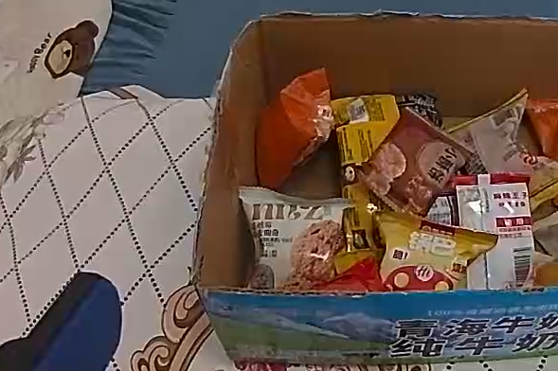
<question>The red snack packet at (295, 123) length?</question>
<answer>0.082 m</answer>
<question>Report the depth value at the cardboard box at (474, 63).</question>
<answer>0.491 m</answer>
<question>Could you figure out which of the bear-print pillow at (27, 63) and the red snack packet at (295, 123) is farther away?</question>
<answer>the bear-print pillow</answer>
